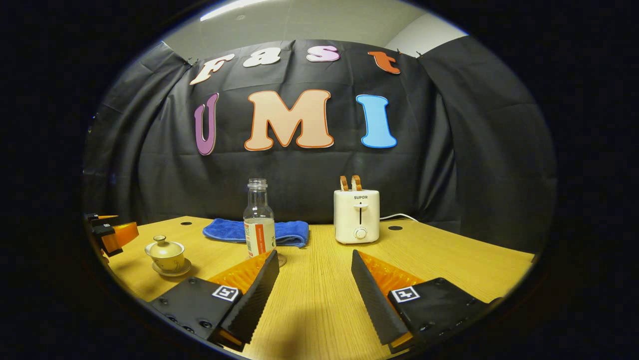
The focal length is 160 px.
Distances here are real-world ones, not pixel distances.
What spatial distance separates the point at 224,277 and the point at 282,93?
2.446 feet

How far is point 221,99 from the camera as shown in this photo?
58.2 centimetres

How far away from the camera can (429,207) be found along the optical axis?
1.994ft

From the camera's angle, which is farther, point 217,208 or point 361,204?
point 217,208

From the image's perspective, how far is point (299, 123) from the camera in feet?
1.925

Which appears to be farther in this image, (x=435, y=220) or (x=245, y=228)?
(x=435, y=220)

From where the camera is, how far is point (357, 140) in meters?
0.599

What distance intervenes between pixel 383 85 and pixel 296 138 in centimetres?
53.7

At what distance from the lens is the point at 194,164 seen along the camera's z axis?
0.575m

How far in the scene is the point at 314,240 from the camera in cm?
44.6

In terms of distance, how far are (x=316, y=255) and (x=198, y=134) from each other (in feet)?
2.532

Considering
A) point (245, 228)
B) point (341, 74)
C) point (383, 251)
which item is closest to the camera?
point (245, 228)

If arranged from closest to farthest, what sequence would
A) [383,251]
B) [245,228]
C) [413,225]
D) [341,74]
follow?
[245,228], [383,251], [413,225], [341,74]

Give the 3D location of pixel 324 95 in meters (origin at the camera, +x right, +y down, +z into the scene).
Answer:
(0.021, -0.435, 0.590)

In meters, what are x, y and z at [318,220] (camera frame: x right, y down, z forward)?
(-0.005, 0.165, 0.633)

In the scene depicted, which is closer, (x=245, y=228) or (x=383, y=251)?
(x=245, y=228)

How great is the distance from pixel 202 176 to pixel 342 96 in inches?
29.44

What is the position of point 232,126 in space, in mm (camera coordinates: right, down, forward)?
(-383, -288, 582)

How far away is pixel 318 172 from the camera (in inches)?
23.67

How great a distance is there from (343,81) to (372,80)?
156 millimetres

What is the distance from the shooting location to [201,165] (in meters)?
0.586

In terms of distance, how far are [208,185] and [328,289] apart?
0.674 m

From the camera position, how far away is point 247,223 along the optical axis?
25.7cm
